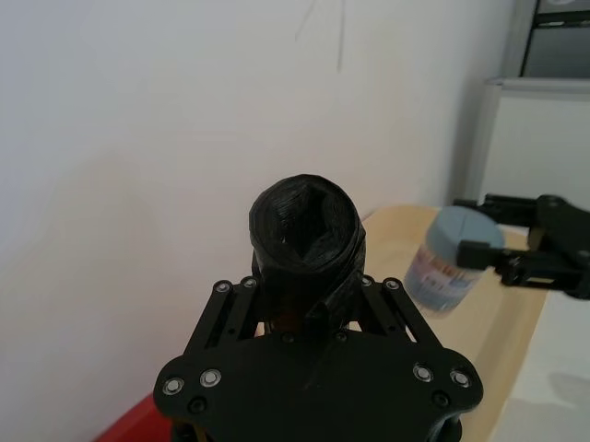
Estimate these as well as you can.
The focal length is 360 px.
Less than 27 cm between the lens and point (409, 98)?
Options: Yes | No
No
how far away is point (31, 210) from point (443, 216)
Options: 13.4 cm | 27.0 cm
27.0 cm
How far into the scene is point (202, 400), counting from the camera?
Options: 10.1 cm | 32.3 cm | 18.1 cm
10.1 cm
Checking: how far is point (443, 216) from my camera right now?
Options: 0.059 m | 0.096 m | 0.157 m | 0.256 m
0.256 m
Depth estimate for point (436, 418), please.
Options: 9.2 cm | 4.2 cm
9.2 cm
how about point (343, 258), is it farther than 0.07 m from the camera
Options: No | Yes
Yes
